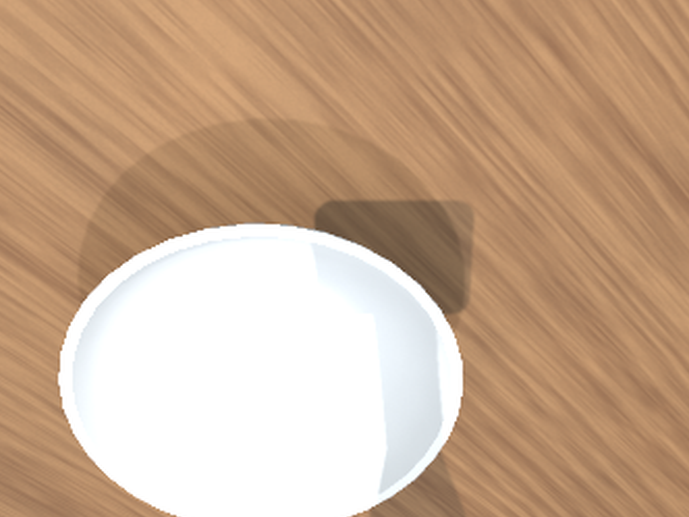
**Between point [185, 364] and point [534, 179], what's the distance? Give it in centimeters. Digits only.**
10.7

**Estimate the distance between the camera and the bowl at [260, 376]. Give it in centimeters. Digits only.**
22.9

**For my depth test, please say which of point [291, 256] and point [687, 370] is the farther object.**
point [687, 370]

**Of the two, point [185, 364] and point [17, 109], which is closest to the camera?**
point [17, 109]

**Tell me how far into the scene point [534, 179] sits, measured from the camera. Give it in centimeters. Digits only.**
20.4

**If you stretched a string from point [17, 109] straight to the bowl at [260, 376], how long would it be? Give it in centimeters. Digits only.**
9.5

